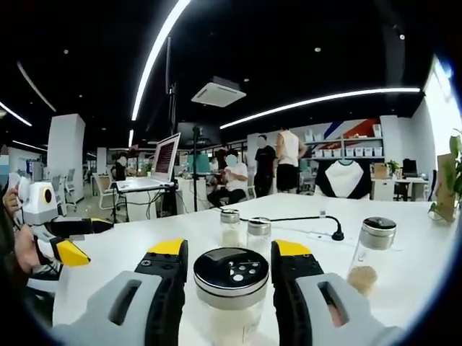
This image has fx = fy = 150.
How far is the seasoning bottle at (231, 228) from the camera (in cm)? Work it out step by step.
True size: about 4.3 cm
Edges: (221, 228), (240, 228)
Size in pixels = 240 - 221 = 19 px
Depth = focal length * true size / size in pixels = 150 * 4.3 / 19 = 33.9 cm
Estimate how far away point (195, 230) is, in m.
0.441
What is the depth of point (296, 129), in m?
4.983
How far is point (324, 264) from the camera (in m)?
0.216
